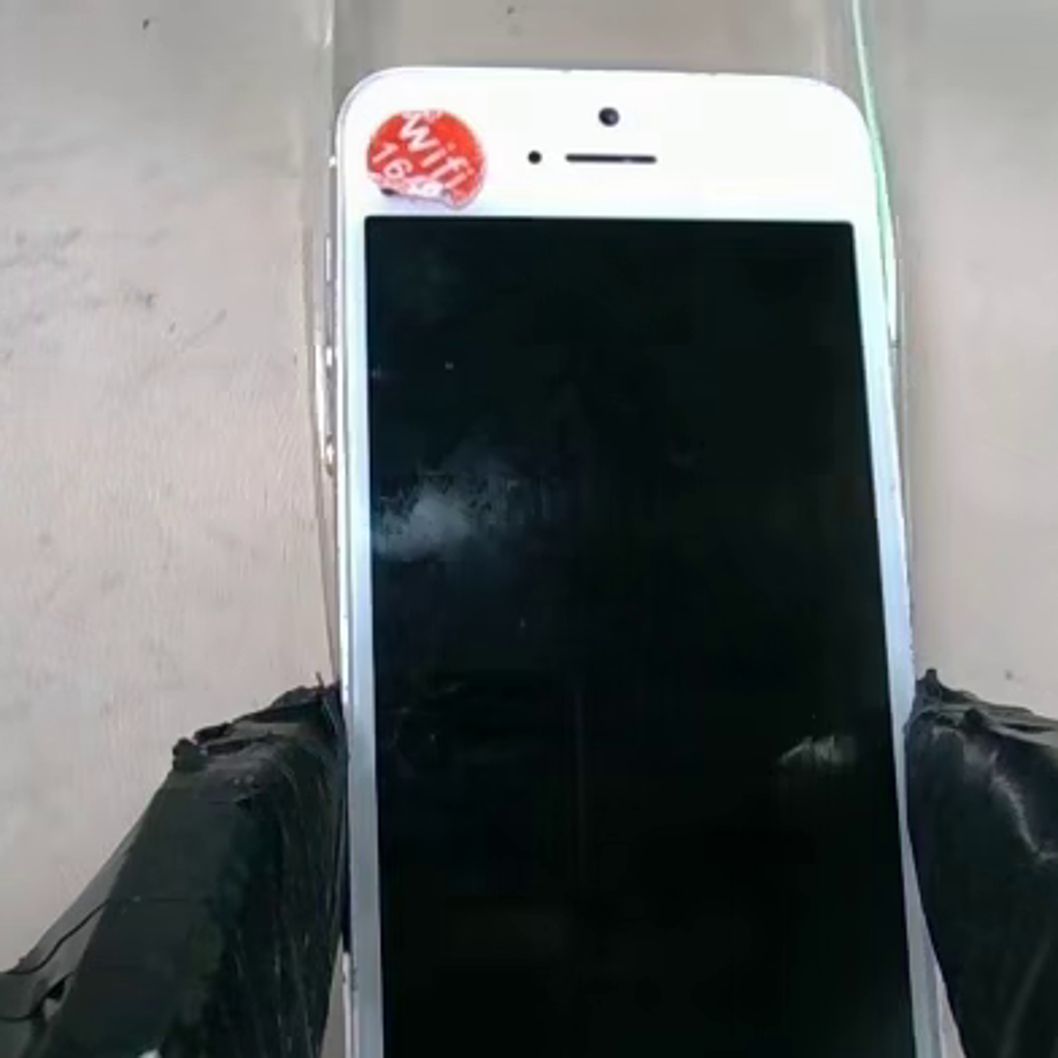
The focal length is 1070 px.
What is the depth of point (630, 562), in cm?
10.2
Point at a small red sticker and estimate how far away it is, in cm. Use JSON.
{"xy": [427, 157], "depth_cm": 10.8}
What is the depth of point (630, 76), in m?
0.111
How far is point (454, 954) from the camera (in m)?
0.095
